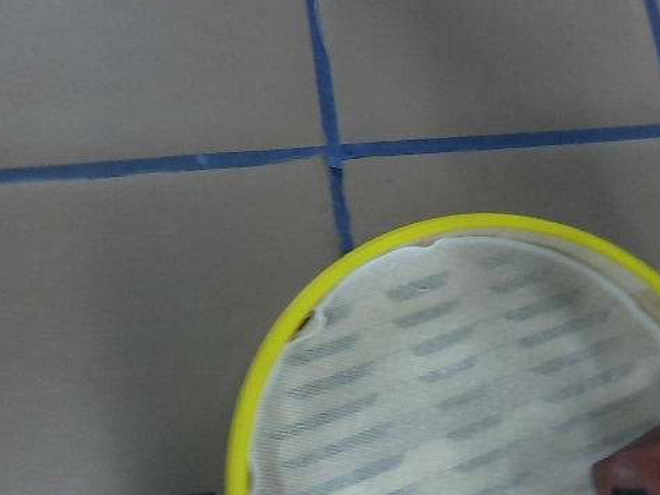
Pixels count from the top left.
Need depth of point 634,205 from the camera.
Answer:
about 41.5 centimetres
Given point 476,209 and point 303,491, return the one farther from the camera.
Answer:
point 476,209
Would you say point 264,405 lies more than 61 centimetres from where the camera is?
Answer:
nope
